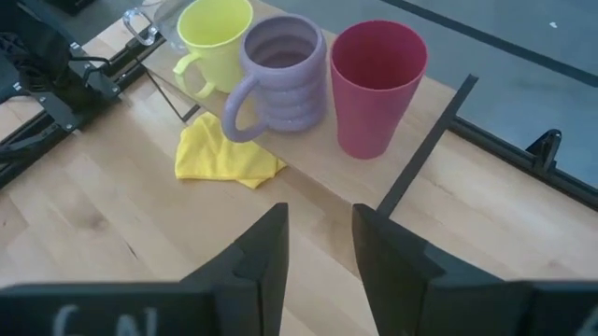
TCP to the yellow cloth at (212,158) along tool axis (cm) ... 39.6
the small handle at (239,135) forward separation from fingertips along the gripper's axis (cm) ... 21.8
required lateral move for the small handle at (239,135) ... left
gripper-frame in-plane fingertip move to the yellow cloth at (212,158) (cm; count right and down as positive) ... (-16.0, 10.9)
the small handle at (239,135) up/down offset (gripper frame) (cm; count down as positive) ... 2.5
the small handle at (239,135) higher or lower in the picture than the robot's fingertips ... higher
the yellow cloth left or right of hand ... left
